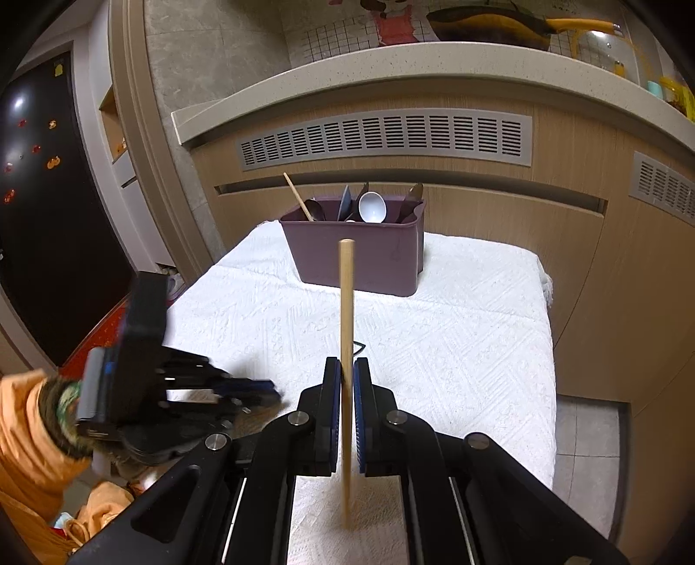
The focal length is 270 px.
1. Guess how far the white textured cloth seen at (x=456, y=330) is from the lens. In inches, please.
~11.2 inches
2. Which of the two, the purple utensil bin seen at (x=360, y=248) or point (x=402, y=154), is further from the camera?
Point (x=402, y=154)
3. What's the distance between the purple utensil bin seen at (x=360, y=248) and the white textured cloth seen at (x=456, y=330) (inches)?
~5.9 inches
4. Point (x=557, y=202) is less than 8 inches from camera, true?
No
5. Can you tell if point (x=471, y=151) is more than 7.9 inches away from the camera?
Yes
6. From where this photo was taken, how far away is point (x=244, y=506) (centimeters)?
~4.2 centimeters
